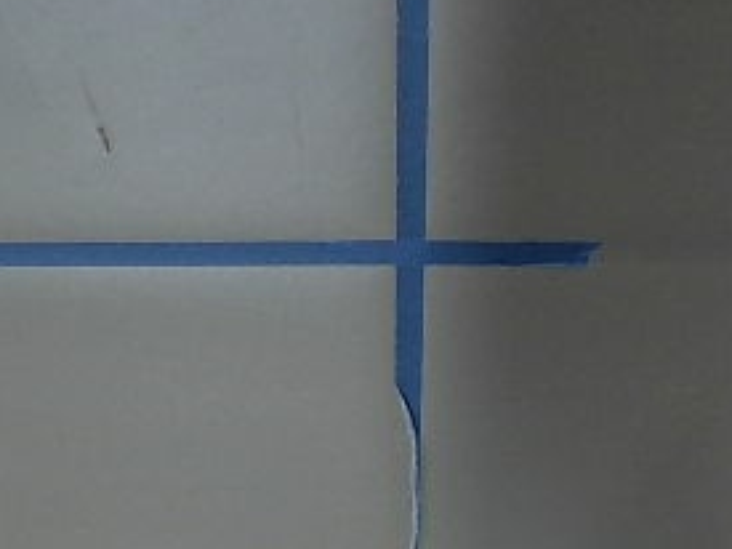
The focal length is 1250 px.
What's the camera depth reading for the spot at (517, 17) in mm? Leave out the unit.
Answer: 387
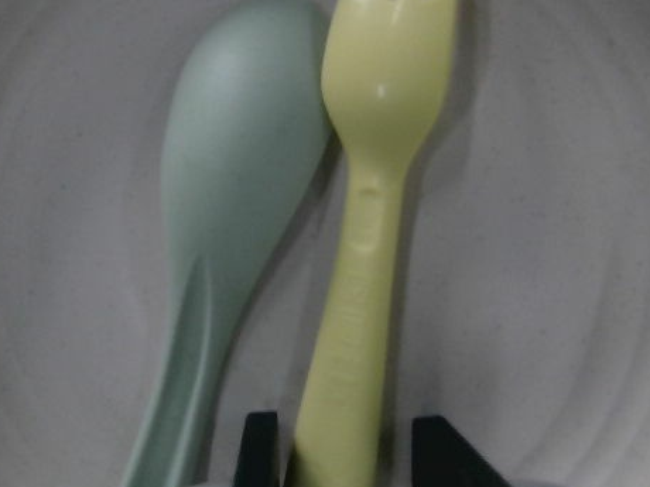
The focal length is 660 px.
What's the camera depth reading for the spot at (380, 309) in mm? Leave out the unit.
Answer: 139
